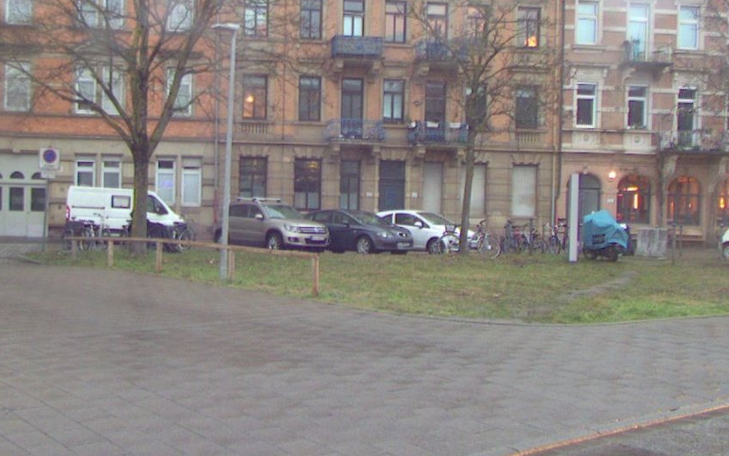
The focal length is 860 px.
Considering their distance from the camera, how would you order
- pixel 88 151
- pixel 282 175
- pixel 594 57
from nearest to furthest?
1. pixel 88 151
2. pixel 282 175
3. pixel 594 57

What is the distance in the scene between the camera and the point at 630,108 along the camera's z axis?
141ft

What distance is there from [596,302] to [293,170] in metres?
24.6

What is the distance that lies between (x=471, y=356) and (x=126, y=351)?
3454 mm

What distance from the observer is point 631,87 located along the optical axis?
42.8 meters

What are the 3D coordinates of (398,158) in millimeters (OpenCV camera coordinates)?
(1455, -3077, 40037)

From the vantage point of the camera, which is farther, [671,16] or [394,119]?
[671,16]

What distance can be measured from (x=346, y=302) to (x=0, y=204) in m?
27.4

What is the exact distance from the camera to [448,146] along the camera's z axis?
40.4 metres

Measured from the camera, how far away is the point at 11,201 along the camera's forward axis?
1392 inches

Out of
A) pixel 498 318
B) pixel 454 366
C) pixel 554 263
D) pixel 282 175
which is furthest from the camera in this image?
pixel 282 175

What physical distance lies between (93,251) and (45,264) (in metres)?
4.00

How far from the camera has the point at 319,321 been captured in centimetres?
1073

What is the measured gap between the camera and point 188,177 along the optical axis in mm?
37427

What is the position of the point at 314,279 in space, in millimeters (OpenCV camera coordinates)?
(-950, 927, 16093)

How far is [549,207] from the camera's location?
41830 mm

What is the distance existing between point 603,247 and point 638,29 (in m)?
20.8

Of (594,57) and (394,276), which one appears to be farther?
(594,57)

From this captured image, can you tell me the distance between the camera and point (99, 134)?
35965 mm

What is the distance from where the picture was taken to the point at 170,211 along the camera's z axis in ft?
108

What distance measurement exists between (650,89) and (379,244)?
22920mm

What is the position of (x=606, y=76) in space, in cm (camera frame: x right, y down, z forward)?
(1103, -677, 4246)

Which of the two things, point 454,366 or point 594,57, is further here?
point 594,57
